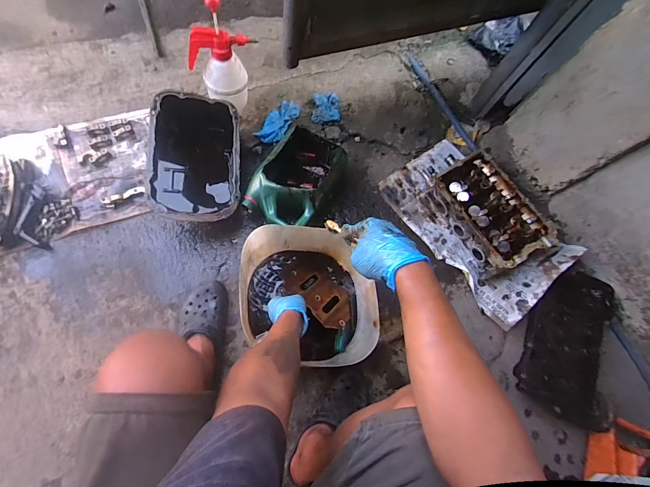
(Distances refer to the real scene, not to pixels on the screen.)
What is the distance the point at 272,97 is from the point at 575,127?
831mm

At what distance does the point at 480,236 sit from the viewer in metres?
0.829

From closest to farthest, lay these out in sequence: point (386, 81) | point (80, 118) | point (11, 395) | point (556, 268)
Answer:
point (11, 395) < point (556, 268) < point (80, 118) < point (386, 81)

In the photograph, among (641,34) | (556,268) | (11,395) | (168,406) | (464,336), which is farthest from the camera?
(556,268)

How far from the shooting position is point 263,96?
101.4 cm

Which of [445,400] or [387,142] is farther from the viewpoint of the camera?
[387,142]

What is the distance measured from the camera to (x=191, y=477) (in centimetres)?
21.7

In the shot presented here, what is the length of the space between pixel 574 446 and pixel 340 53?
4.312 ft

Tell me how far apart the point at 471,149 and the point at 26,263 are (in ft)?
4.125

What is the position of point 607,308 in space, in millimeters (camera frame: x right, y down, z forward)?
(735, 170, 843)

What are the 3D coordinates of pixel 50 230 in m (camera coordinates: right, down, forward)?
(-0.682, -0.032, 0.803)

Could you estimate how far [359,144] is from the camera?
3.390 ft

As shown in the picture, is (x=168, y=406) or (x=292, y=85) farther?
(x=292, y=85)

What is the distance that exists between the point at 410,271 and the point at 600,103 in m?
0.722

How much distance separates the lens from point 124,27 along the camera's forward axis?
1.016 metres

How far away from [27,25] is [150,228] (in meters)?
0.738

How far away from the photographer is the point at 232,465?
0.234 metres

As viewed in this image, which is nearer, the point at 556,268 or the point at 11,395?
the point at 11,395

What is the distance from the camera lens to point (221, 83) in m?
0.834

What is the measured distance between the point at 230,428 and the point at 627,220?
0.945 m

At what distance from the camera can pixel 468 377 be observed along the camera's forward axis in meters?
0.314

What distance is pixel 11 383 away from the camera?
2.258 ft

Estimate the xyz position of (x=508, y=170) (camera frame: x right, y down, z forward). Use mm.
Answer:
(563, -225, 994)
